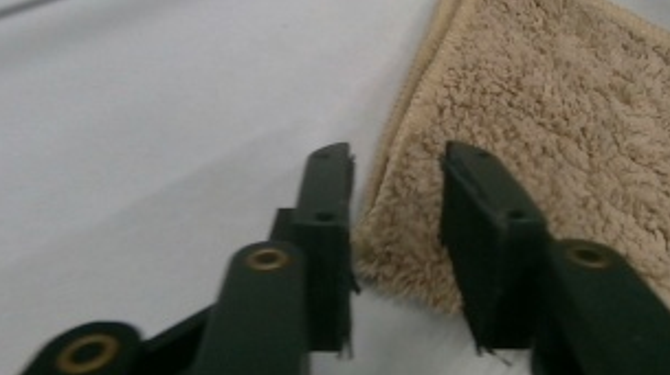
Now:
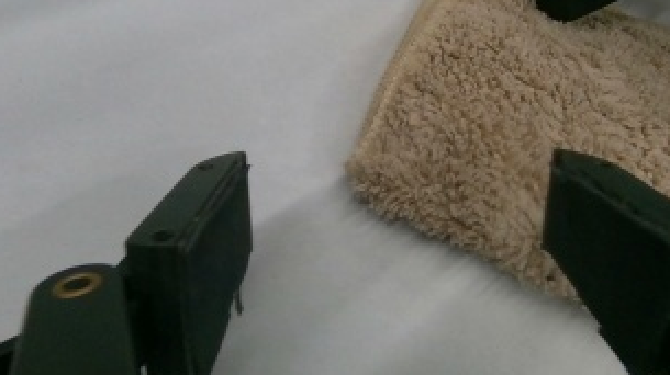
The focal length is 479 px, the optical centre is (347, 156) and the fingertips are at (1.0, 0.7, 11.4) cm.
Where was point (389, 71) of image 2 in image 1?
[394, 129]
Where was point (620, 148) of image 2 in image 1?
[652, 198]
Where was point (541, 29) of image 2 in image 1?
[563, 57]
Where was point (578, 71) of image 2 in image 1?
[607, 109]
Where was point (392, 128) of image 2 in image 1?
[400, 198]
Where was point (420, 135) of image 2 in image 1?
[430, 203]
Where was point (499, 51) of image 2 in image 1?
[517, 93]
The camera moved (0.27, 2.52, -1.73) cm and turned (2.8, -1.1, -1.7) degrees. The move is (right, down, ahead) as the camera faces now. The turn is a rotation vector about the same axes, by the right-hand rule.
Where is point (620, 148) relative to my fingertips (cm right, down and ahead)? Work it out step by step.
Match in image 1: (652, 198)
Lens distortion: small
With the camera's turn undone = (652, 198) rotated by (-2.8, 1.1, 1.7) degrees = (665, 232)
Parallax in y = 232 - 148 = 84 px
Pixels from centre = 232 - 156 = 76 px
Depth = (focal length * move down - pixels from centre * move ahead) / parallax = (479 * 2.52 - 76 * (-1.73)) / 84 = (1207.08 - (-131.48)) / 84 = 1338.56 / 84 = 15.9 cm
Right of the camera = (x - centre x) * depth / focal length = (620 - 347) * 15.9 / 479 = 9.1 cm
Down from the camera = (y - centre y) * depth / focal length = (148 - 156) * 15.9 / 479 = -0.3 cm
From the fingertips = (right, down, depth) - fingertips = (9.1, -0.3, 15.9) - (1.0, 0.7, 11.4) = (8.1, -1.0, 4.5) cm
Between the fingers? no
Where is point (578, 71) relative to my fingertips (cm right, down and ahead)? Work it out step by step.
Match in image 1: (607, 109)
Lens distortion: small
With the camera's turn undone = (607, 109) rotated by (-2.8, 1.1, 1.7) degrees = (619, 140)
Parallax in y = 140 - 71 = 69 px
Pixels from centre = 140 - 156 = -16 px
Depth = (focal length * move down - pixels from centre * move ahead) / parallax = (479 * 2.52 - (-16) * (-1.73)) / 69 = (1207.08 - 27.68) / 69 = 1179.4 / 69 = 17.1 cm
Right of the camera = (x - centre x) * depth / focal length = (578 - 347) * 17.1 / 479 = 8.2 cm
Down from the camera = (y - centre y) * depth / focal length = (71 - 156) * 17.1 / 479 = -3.0 cm
From the fingertips = (right, down, depth) - fingertips = (8.2, -3.0, 17.1) - (1.0, 0.7, 11.4) = (7.2, -3.7, 5.7) cm
Between the fingers? no
